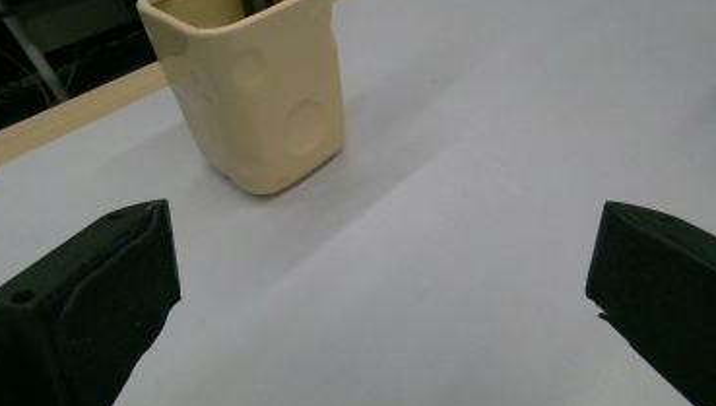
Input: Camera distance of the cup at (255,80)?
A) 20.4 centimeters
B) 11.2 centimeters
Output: A
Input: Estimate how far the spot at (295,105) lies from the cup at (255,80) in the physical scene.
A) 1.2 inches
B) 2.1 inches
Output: A
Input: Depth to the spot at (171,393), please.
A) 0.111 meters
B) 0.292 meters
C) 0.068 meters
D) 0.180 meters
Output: D
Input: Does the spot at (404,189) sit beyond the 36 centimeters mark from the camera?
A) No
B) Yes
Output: A
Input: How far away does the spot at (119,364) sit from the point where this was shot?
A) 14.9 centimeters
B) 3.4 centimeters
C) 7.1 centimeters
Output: C
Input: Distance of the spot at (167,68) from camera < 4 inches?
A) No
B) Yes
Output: A
